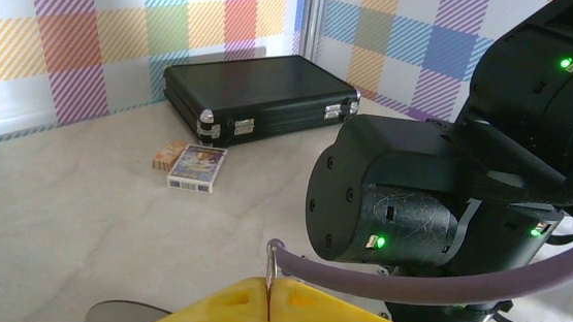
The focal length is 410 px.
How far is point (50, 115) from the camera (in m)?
0.660
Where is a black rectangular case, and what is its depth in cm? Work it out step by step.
Location: (260, 91)
Endpoints: (174, 107), (357, 92)
Apparent span = √((357 − 174)² + (107 − 92)²) = 184 px
Real span ≈ 31.7 cm
Distance = focal length × real span / apparent span = 410 × 31.7 / 184 = 70.6 cm
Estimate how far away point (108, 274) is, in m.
0.401
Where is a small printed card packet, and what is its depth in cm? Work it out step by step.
Location: (196, 167)
Endpoints: (173, 164), (218, 171)
Apparent span = √((218 − 173)² + (171 − 164)²) = 46 px
Real span ≈ 6.2 cm
Distance = focal length × real span / apparent span = 410 × 6.2 / 46 = 55.3 cm
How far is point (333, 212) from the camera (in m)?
0.190
